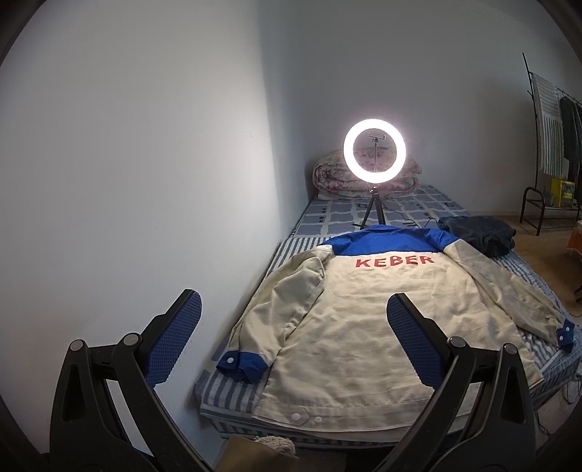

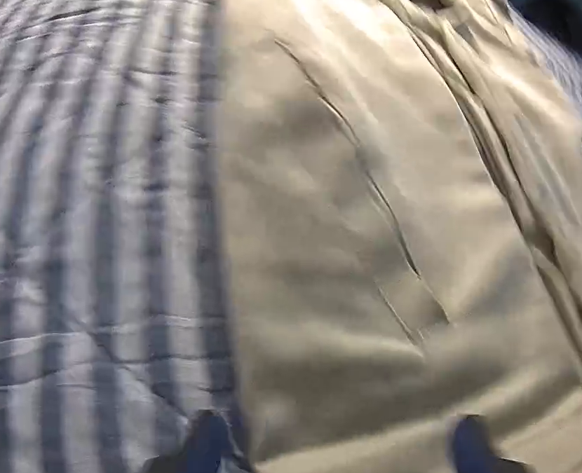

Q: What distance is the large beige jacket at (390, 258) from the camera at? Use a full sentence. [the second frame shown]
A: The camera sees the large beige jacket at (390, 258) at a depth of 6.3 inches.
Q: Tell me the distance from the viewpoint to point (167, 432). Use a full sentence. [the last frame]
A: The estimated depth of point (167, 432) from the camera is 5.0 inches.
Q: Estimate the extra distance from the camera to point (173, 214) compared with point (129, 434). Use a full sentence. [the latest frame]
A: Compared with point (129, 434), point (173, 214) is farther from the lens by 2.0 inches.
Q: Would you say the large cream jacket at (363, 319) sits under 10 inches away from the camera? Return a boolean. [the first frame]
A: False
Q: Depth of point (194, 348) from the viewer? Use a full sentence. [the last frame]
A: Point (194, 348) appears at a camera distance of 5.8 inches.
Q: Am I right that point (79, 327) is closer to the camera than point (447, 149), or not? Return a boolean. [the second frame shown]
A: True
